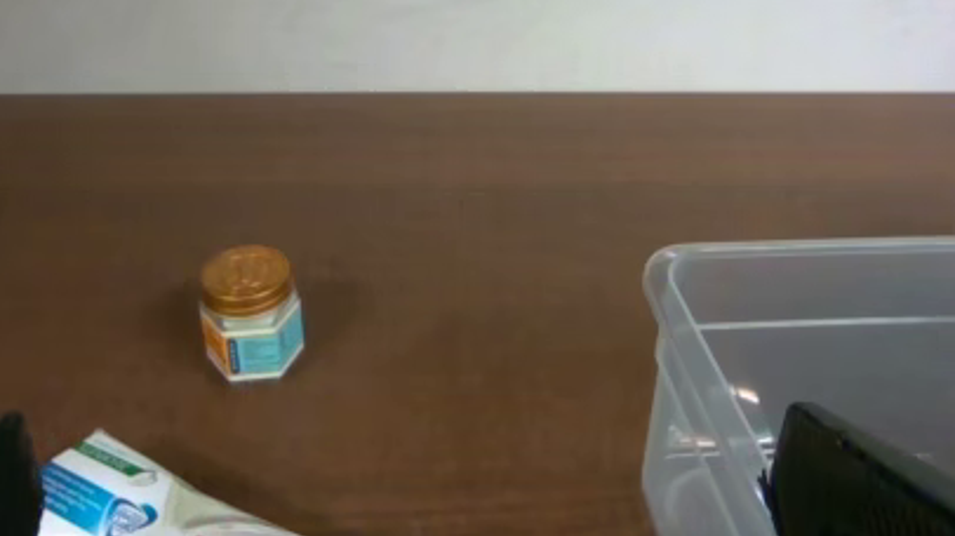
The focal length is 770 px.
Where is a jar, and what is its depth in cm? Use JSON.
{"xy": [250, 299], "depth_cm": 32.4}
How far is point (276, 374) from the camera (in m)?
0.344
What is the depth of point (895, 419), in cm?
30.7
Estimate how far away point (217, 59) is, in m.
0.619
